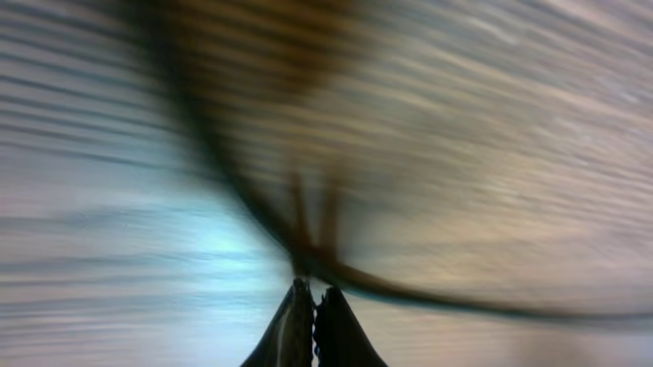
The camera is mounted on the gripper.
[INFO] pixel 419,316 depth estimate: 0.128m
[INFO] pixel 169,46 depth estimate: 0.053m
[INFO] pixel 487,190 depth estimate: 0.084m
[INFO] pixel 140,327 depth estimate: 0.108m
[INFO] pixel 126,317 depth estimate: 0.103m
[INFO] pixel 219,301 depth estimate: 0.103m
